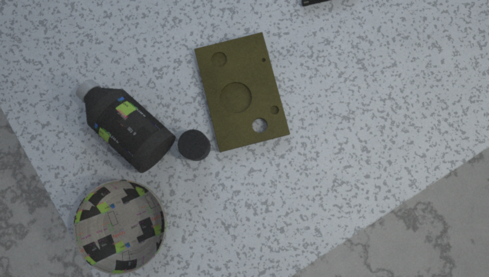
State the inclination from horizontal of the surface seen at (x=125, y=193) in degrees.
40

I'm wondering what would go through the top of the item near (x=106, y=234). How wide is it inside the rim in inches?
4.4

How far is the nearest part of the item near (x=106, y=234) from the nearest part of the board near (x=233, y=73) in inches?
3.9

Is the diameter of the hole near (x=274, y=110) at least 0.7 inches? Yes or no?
no

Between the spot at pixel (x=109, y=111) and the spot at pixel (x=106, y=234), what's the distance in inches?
6.6

